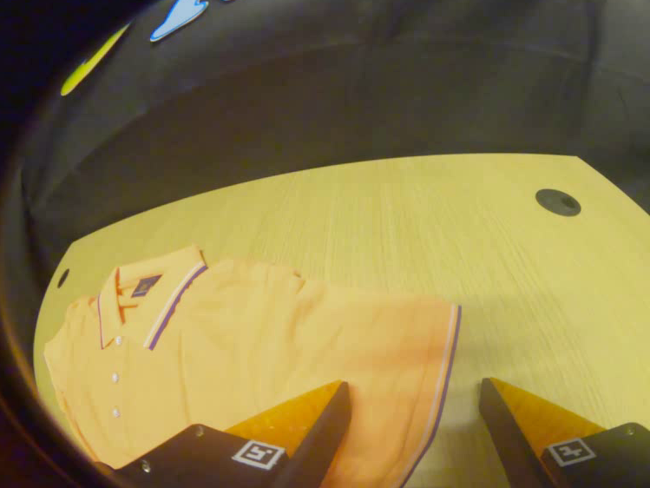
Q1. I'd like to know the distance between the spot at pixel column 622, row 148 and the spot at pixel column 258, row 439.
A: 26.5 cm
B: 57.0 cm
A1. B: 57.0 cm

Q2. Estimate the true distance between the spot at pixel column 325, row 117 and the spot at pixel column 301, row 425.
A: 68.3 cm
B: 34.8 cm
A2. B: 34.8 cm

Q3. Estimate depth: the spot at pixel column 325, row 117.
A: 14.9 cm
B: 32.2 cm
C: 69.7 cm
A3. B: 32.2 cm

Q4. How far apart, point to point, are the spot at pixel column 459, row 308 and the spot at pixel column 344, row 391?
A: 31.2 cm
B: 13.7 cm
C: 20.7 cm
D: 9.1 cm
A4. D: 9.1 cm

Q5. Please report the distance between the lens and the spot at pixel column 301, row 425.
A: 9.2 cm
B: 5.4 cm
A5. A: 9.2 cm

Q6. Which is nearest the camera out of the spot at pixel column 221, row 358 and the spot at pixel column 344, row 391?
A: the spot at pixel column 221, row 358
B: the spot at pixel column 344, row 391
A6. B: the spot at pixel column 344, row 391

